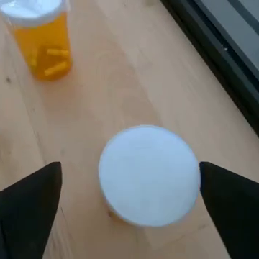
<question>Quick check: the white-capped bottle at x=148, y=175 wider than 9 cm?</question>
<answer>No</answer>
